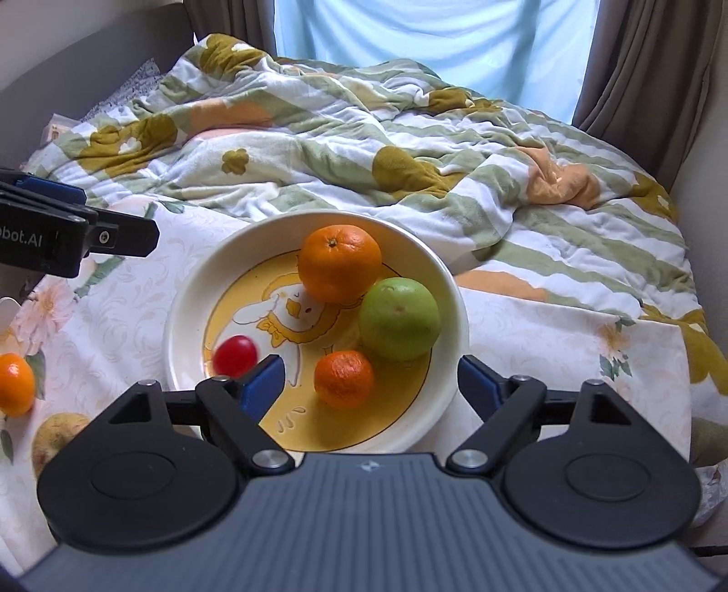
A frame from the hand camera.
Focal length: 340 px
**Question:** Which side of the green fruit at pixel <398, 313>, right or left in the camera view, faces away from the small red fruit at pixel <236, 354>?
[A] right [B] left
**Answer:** [A] right

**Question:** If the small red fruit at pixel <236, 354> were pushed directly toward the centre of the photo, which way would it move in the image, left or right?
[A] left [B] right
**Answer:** [B] right

